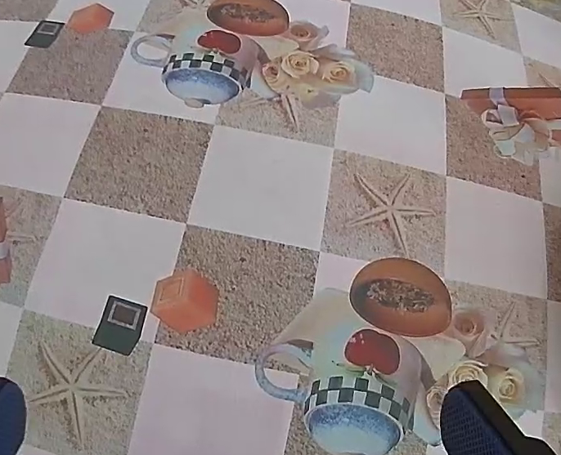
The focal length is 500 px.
More than 10cm between the camera and the tabletop at pixel 245,182?
yes

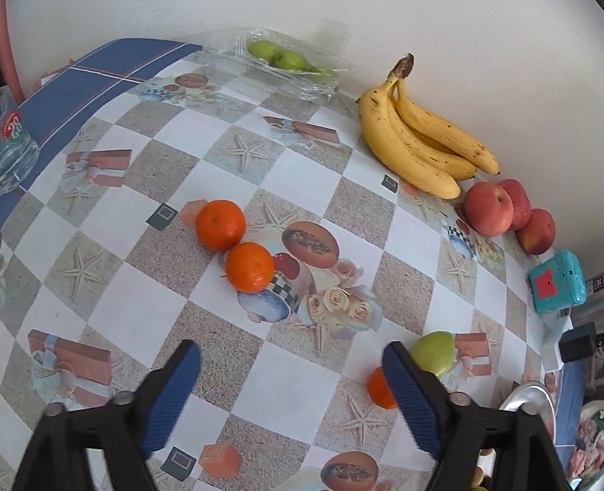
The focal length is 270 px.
More than 40cm between the camera and the patterned tabletop at pixel 293,381?
no

